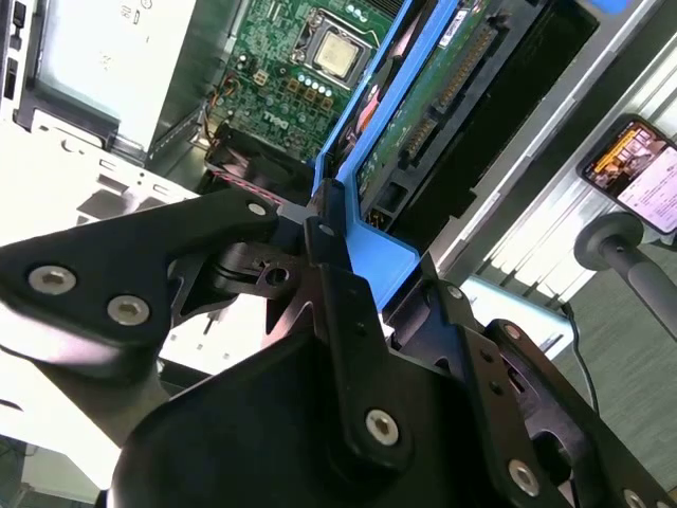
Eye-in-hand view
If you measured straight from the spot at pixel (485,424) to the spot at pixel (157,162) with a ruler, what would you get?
Around 31.2cm, point to point.
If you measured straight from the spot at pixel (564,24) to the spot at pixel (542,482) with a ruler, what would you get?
Around 10.8cm, point to point.
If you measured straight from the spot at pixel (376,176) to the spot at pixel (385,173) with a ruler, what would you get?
Around 0.7cm, point to point.
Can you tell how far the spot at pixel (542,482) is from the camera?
Maybe 7.0cm.
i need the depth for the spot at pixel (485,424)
I'd estimate 7.6cm.
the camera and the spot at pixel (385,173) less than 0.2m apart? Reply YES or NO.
YES.
